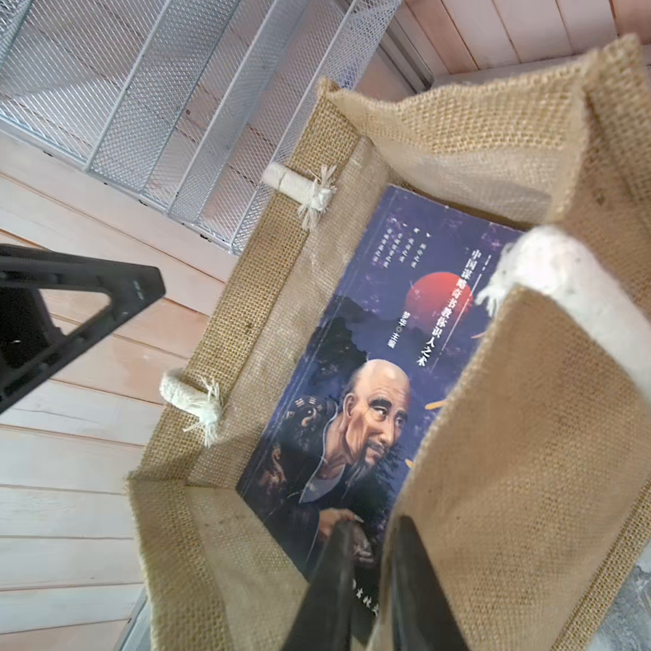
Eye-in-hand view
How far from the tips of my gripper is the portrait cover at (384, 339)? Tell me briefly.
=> My estimate: 11.7 cm.
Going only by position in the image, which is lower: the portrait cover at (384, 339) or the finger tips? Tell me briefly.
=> The finger tips are lower in the image.
